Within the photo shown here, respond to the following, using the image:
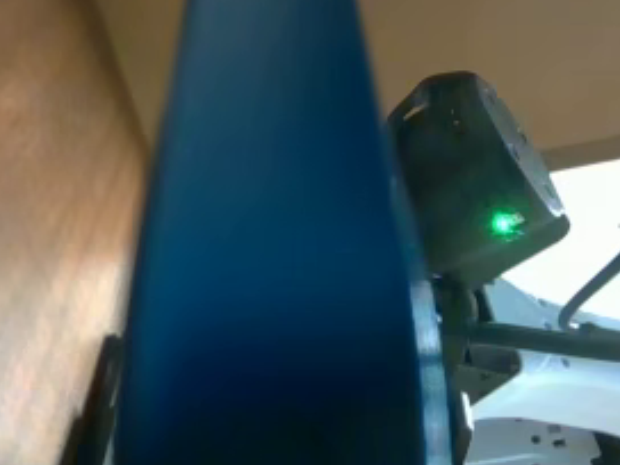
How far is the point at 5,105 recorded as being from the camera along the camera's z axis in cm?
55.8

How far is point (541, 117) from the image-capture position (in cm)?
91.5

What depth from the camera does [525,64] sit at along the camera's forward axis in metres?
0.886

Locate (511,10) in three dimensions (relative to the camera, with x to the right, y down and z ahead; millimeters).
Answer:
(231, -255, 854)

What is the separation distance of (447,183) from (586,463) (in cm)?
29.1

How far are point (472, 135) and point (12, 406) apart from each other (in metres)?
0.363

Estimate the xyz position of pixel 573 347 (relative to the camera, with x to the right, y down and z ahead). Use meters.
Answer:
(0.122, 0.053, 0.349)

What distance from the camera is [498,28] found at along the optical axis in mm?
863

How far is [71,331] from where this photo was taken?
58.9cm

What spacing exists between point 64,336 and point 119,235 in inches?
7.53

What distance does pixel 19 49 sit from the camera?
60.4 cm

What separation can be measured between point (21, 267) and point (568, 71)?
0.671 meters

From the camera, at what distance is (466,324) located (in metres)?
0.311

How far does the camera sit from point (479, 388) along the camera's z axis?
324mm

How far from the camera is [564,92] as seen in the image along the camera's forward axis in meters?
0.907

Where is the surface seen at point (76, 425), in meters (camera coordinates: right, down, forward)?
(-0.178, 0.146, 0.558)
